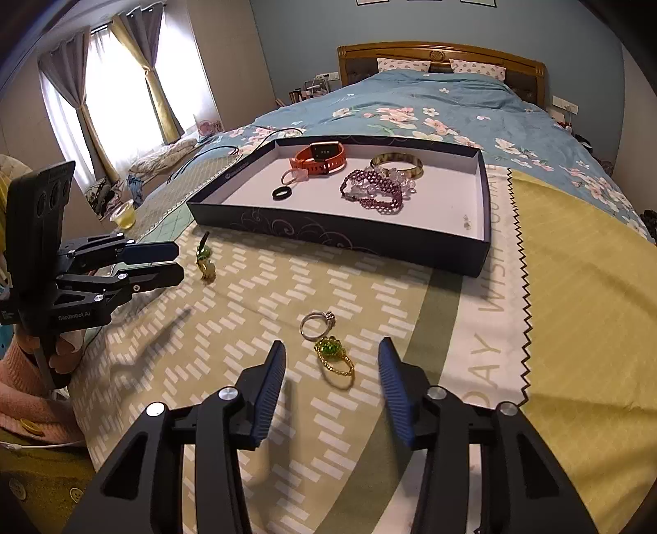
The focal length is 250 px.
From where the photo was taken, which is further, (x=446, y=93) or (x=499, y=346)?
(x=446, y=93)

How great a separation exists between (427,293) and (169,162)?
2311mm

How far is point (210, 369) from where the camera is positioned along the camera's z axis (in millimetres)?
142

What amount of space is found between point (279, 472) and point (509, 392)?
12.4 centimetres

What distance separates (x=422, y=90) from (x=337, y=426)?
1531 millimetres

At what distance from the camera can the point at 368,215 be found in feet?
0.70

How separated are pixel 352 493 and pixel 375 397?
51 millimetres

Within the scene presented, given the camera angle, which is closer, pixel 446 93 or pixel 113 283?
pixel 113 283

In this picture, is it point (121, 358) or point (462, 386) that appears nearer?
point (462, 386)

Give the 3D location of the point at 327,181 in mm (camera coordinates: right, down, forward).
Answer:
(-3, -117, 269)

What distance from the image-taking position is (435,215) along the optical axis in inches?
7.93

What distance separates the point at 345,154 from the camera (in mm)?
308

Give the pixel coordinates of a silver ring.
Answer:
[316, 323]

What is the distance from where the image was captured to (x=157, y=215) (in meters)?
0.32

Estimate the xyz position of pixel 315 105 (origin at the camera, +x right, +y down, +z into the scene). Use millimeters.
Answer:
(-73, -915, 1052)

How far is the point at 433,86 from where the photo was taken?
1.15 m

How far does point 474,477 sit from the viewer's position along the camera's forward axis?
0.08 metres

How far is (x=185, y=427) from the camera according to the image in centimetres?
6.2

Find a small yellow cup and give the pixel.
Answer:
(125, 216)
